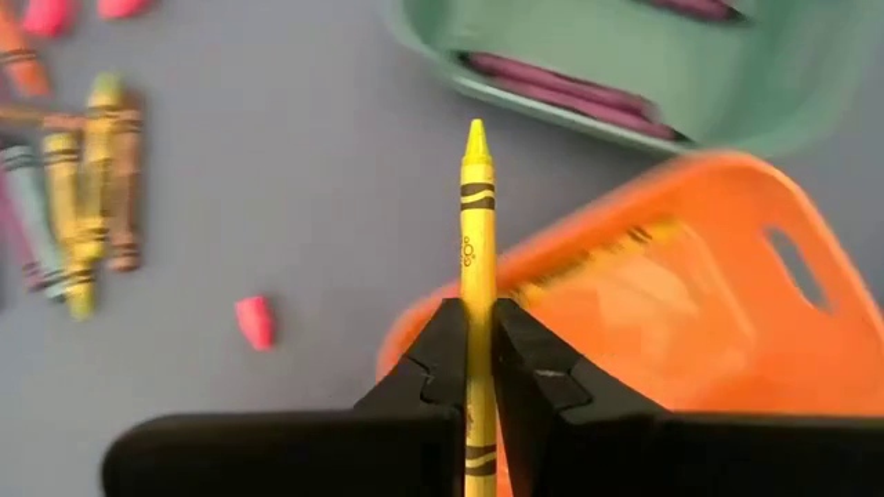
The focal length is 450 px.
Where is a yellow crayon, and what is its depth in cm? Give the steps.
Location: (105, 98)
Edge pixels: (88, 257), (107, 73)
Size in the image = sqrt((107 - 88)**2 + (257 - 73)**2) = 185 px
True size ~ 9.4 cm
Distance = focal length * true size / size in the image = 450 * 9.4 / 185 = 22.9 cm
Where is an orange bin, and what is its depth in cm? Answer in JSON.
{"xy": [692, 282], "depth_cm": 20.1}
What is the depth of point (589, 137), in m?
0.208
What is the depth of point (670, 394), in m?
0.199
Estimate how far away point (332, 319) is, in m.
0.218
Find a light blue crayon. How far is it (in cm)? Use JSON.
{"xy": [25, 211], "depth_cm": 22.5}
